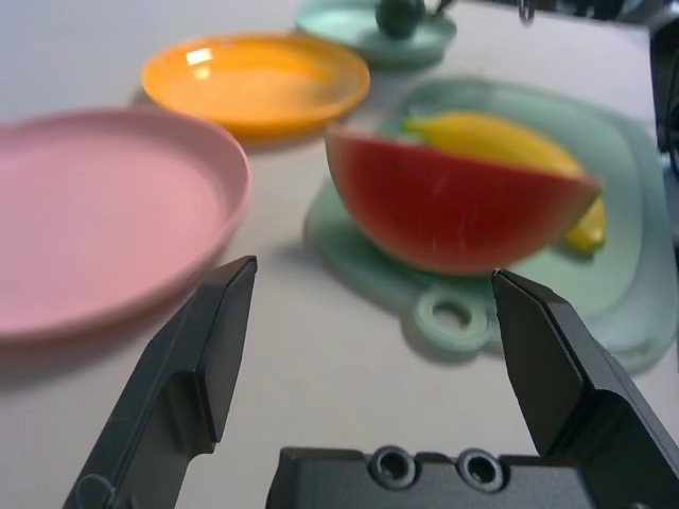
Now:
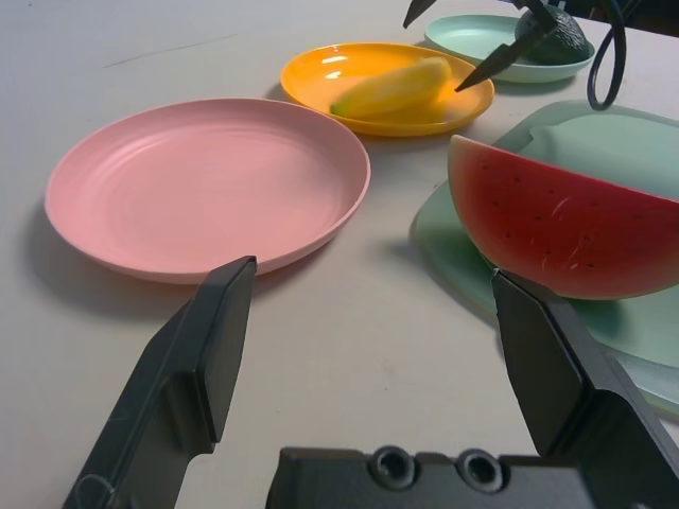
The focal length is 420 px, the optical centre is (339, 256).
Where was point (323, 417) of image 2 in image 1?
[235, 452]
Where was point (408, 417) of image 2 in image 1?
[326, 429]
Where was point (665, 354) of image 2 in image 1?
hidden
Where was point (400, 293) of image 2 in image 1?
[301, 298]
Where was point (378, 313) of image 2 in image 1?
[280, 325]
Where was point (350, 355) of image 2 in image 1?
[257, 377]
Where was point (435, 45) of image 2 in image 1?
[306, 33]
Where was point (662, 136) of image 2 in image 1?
[522, 105]
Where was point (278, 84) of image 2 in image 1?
[141, 87]
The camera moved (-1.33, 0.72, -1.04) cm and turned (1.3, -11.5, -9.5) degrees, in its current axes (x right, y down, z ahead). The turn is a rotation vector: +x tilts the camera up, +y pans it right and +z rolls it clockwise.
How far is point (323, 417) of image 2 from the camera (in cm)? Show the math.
Match in image 1: (235, 452)
Lens distortion: small
Corrected for the turn = (235, 452) rotated by (-1.3, 11.5, 9.5) degrees = (290, 444)
Parallax in x = 290 - 323 = -33 px
Pixels from centre = 290 - 339 = -49 px
Depth = (focal length * move right - pixels from centre * move ahead) / parallax = (420 * (-1.33) - (-49) * (-1.04)) / (-33) = (-558.6 - 50.96) / (-33) = -609.56 / (-33) = 18.5 cm
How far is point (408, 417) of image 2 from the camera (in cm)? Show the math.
Match in image 1: (326, 429)
Lens distortion: small
Corrected for the turn = (326, 429) rotated by (-1.3, 11.5, 9.5) degrees = (381, 444)
Parallax in x = 381 - 408 = -27 px
Pixels from centre = 381 - 339 = 42 px
Depth = (focal length * move right - pixels from centre * move ahead) / parallax = (420 * (-1.33) - 42 * (-1.04)) / (-27) = (-558.6 - (-43.68)) / (-27) = -514.92 / (-27) = 19.1 cm
